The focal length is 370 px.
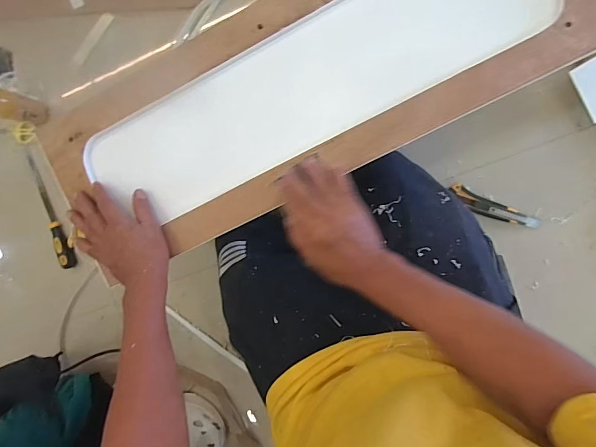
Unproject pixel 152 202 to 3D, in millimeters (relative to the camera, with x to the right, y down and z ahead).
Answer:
(-202, -29, 507)

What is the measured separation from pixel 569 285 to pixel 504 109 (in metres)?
0.356

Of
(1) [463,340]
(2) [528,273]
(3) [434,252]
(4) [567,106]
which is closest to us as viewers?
(1) [463,340]

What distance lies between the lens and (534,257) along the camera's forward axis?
2.370 ft

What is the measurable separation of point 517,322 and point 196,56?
47.1cm

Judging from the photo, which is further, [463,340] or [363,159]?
[363,159]

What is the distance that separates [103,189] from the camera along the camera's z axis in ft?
1.632

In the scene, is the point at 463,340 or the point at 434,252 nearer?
the point at 463,340

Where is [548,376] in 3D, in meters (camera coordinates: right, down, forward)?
(0.216, 0.132, 0.329)

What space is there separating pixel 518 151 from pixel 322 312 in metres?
0.485

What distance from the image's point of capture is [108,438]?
341 millimetres

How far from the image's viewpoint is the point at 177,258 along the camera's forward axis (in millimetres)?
757

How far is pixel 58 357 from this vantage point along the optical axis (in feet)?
2.321

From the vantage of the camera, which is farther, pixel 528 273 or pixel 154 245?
pixel 528 273

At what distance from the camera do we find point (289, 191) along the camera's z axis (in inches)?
18.42

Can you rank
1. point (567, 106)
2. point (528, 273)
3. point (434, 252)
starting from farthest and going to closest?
1. point (528, 273)
2. point (567, 106)
3. point (434, 252)

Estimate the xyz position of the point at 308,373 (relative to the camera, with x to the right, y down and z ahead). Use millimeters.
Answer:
(13, 194, 482)

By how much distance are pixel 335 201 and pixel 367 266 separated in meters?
0.086

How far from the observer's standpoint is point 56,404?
1.976 feet

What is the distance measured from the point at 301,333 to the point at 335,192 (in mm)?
203

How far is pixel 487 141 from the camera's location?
2.267 ft

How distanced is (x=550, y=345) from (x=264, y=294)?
34.4 centimetres

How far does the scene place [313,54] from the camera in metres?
0.494
